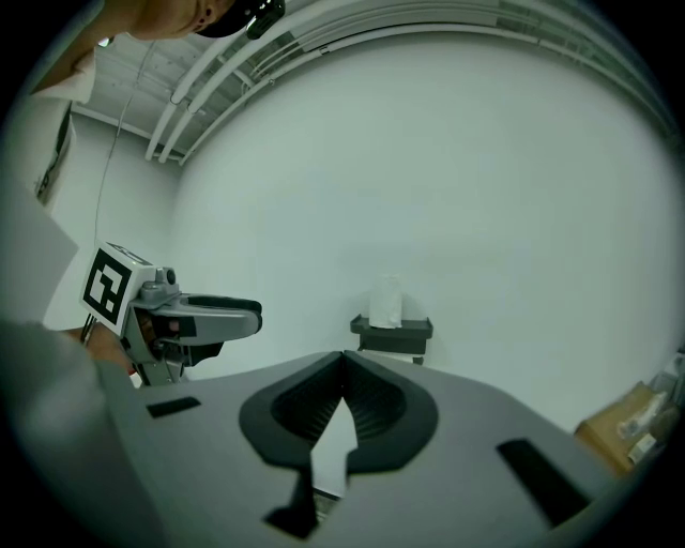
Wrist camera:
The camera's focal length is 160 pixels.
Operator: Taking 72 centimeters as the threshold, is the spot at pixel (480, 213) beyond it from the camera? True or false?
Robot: False
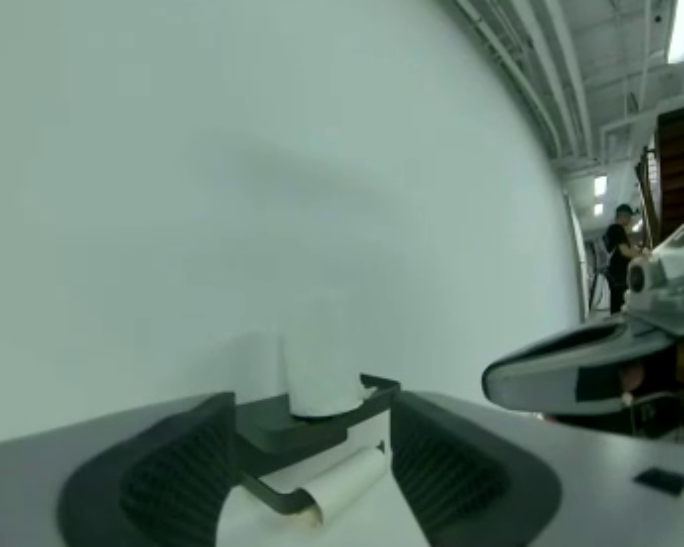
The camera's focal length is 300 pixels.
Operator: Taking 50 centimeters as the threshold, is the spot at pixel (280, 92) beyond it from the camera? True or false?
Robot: False
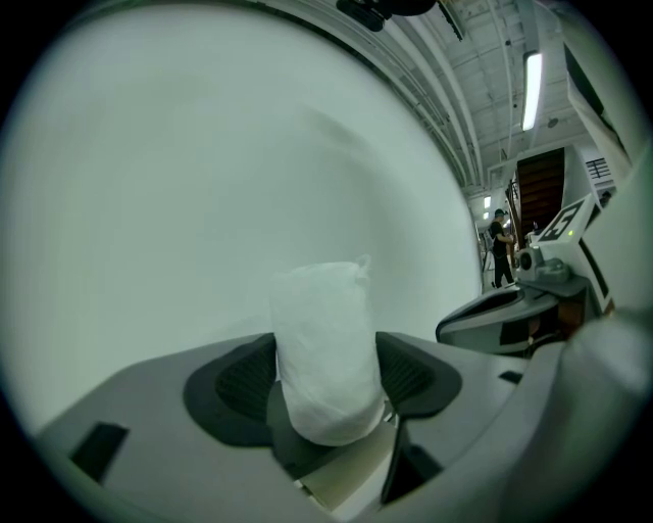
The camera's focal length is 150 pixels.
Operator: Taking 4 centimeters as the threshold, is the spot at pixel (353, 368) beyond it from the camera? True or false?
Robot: True
